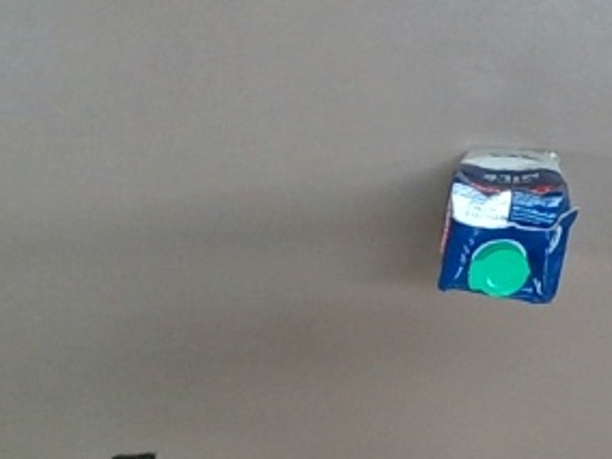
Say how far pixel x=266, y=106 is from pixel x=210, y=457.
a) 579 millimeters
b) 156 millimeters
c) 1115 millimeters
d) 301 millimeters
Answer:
d)
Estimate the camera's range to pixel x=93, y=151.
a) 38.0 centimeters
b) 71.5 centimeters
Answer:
b)
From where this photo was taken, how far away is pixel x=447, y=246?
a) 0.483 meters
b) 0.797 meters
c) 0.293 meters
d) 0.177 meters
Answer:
a)
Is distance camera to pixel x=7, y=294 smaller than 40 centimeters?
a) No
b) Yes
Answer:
a)
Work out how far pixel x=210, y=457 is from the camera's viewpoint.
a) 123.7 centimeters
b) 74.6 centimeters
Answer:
b)
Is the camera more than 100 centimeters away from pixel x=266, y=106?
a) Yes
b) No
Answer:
b)
